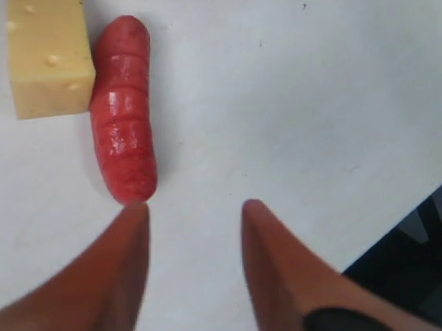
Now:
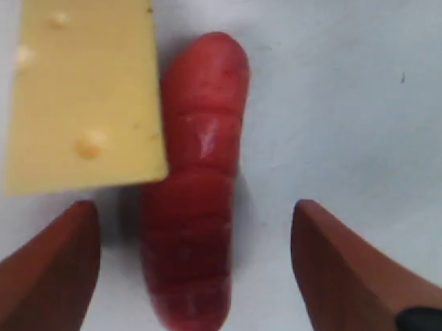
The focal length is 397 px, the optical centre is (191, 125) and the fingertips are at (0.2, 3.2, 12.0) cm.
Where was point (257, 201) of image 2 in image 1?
[173, 127]
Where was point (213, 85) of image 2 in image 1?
[123, 40]
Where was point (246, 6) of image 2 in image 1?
[145, 3]
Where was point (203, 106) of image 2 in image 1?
[118, 52]
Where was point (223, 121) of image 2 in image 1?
[133, 60]
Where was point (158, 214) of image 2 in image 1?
[100, 117]
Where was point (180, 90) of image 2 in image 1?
[104, 45]
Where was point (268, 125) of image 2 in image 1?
[174, 77]
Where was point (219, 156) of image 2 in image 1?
[132, 79]
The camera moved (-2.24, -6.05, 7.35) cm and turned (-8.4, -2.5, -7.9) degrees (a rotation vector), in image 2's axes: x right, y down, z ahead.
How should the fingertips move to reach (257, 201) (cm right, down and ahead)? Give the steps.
Same point in image 1: (173, 127)
Lens distortion: small
Corrected for the turn = (173, 127) rotated by (8.4, 2.5, 7.9) degrees = (194, 67)
Shift in y = 67 - 201 = -134 px
Pixels from centre = 67 - 125 = -58 px
Depth = (focal length * move down - pixels from centre * move ahead) / shift = (397 * (-6.05) - (-58) * 7.35) / (-134) = (-2401.85 - (-426.3)) / (-134) = -1975.55 / (-134) = 14.7 cm
Right of the camera = (x - centre x) * depth / focal length = (257 - 191) * 14.7 / 397 = 2.4 cm
Down from the camera = (y - centre y) * depth / focal length = (201 - 125) * 14.7 / 397 = 2.8 cm
From the fingertips = (right, down, depth) - fingertips = (2.4, 2.8, 14.7) - (0.2, 3.2, 12.0) = (2.2, -0.4, 2.7) cm
Between the fingers? no
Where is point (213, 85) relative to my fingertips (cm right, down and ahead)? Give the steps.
Same point in image 1: (123, 40)
Lens distortion: small
Corrected for the turn = (123, 40) rotated by (8.4, 2.5, 7.9) degrees = (155, -30)
Shift in y = -30 - 85 = -115 px
Pixels from centre = -30 - 125 = -155 px
Depth = (focal length * move down - pixels from centre * move ahead) / shift = (397 * (-6.05) - (-155) * 7.35) / (-115) = (-2401.85 - (-1139.25)) / (-115) = -1262.6 / (-115) = 11.0 cm
Right of the camera = (x - centre x) * depth / focal length = (213 - 191) * 11.0 / 397 = 0.6 cm
Down from the camera = (y - centre y) * depth / focal length = (85 - 125) * 11.0 / 397 = -1.1 cm
From the fingertips = (right, down, depth) - fingertips = (0.6, -1.1, 11.0) - (0.2, 3.2, 12.0) = (0.4, -4.3, -1.0) cm
Between the fingers? no
